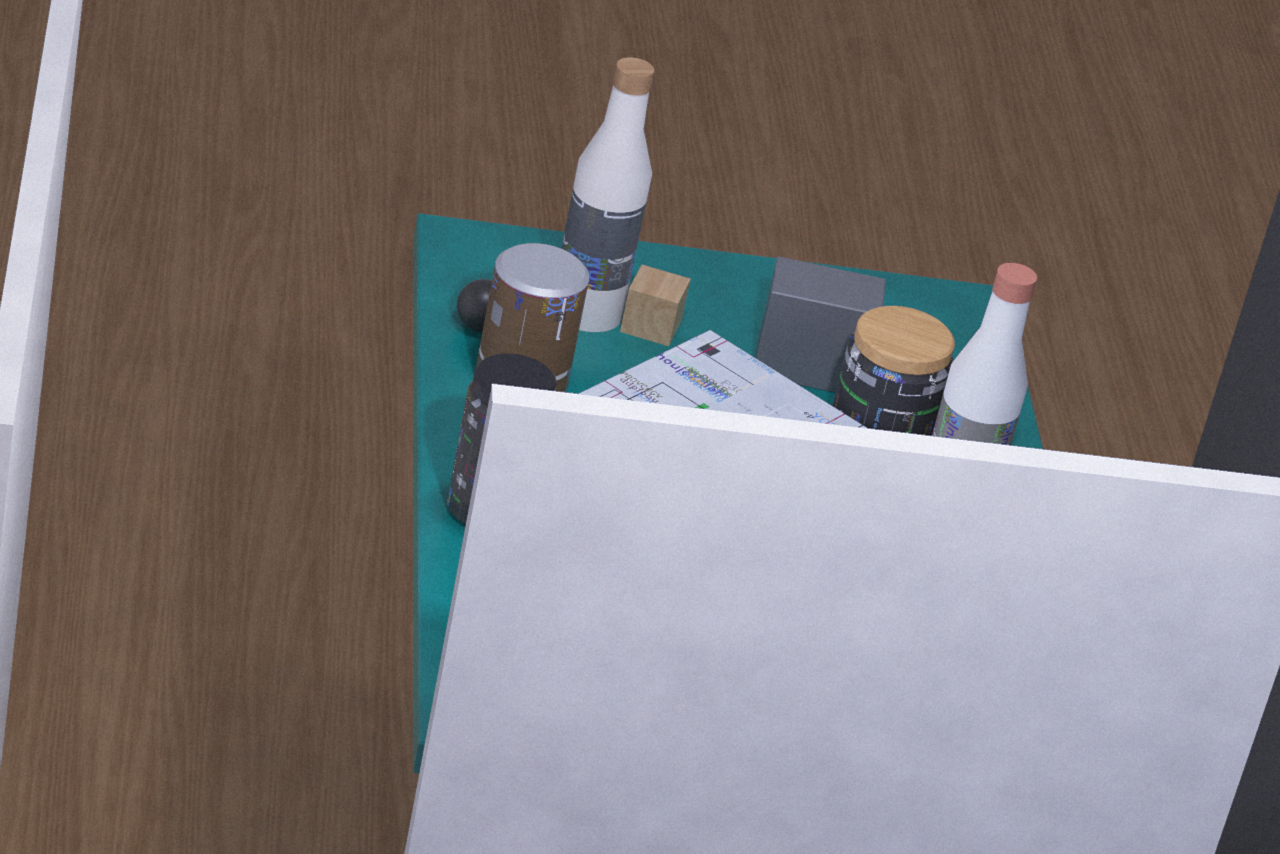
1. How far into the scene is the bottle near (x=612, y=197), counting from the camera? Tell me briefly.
Around 9.8 feet.
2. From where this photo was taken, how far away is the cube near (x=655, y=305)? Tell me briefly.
It's roughly 10.0 feet from the lens.
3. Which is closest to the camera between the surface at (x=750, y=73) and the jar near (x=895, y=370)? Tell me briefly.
The jar near (x=895, y=370) is closer.
